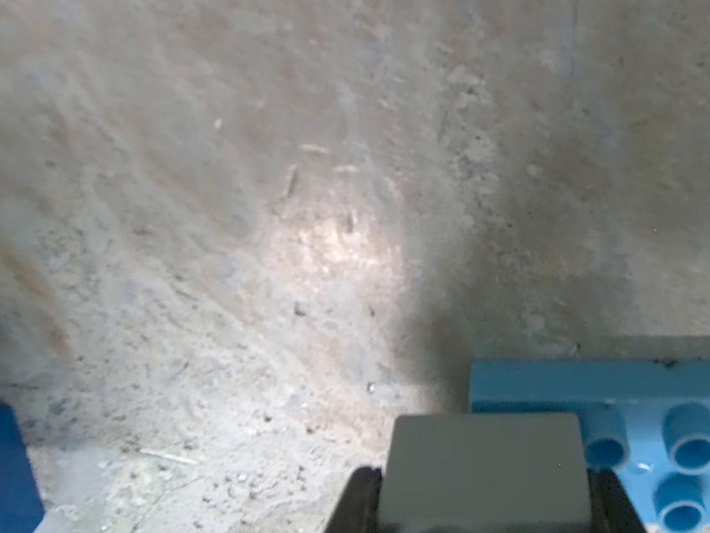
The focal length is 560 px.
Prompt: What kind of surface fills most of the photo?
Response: A worn, stained grey surface

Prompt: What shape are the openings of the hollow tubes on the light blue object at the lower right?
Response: Round

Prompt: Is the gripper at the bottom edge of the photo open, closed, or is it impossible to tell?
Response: Impossible to tell

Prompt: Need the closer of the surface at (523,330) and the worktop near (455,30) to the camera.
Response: worktop near (455,30)

